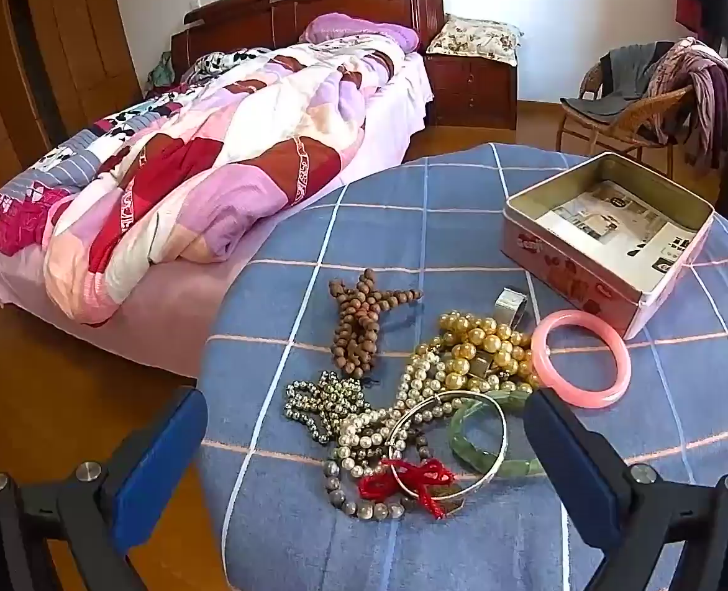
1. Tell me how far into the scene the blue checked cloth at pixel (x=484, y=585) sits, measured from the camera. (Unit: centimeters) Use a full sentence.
The estimated depth of the blue checked cloth at pixel (x=484, y=585) from the camera is 14.1 cm.
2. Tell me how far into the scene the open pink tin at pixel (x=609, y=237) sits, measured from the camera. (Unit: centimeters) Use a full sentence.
The estimated depth of the open pink tin at pixel (x=609, y=237) from the camera is 31.7 cm.
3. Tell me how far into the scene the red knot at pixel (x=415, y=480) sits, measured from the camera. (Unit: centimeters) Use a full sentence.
The estimated depth of the red knot at pixel (x=415, y=480) from the camera is 18.3 cm.
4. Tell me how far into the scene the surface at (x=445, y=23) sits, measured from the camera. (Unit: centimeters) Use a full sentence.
The estimated depth of the surface at (x=445, y=23) from the camera is 180.3 cm.
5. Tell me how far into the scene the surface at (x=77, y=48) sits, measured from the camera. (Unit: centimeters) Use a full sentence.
The estimated depth of the surface at (x=77, y=48) from the camera is 194.1 cm.
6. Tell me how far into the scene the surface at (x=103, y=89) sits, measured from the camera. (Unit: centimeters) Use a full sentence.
The estimated depth of the surface at (x=103, y=89) from the camera is 235.0 cm.
